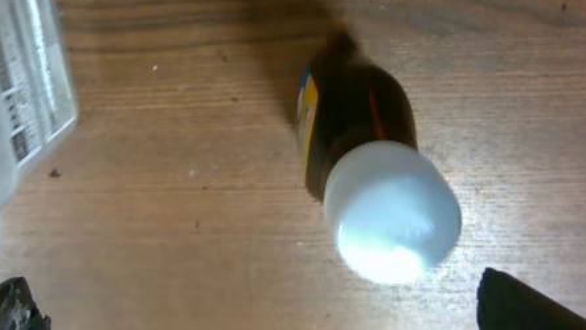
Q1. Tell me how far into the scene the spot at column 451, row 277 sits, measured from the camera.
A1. Roughly 9.9in.

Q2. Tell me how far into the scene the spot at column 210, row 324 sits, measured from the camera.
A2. Roughly 10.1in.

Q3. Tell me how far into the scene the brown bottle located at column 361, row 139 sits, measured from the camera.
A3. Roughly 4.8in.

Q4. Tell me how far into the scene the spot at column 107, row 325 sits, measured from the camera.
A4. Roughly 10.0in.

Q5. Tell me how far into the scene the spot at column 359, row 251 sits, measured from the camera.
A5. Roughly 4.1in.

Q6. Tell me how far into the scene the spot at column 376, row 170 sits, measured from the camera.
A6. Roughly 4.2in.

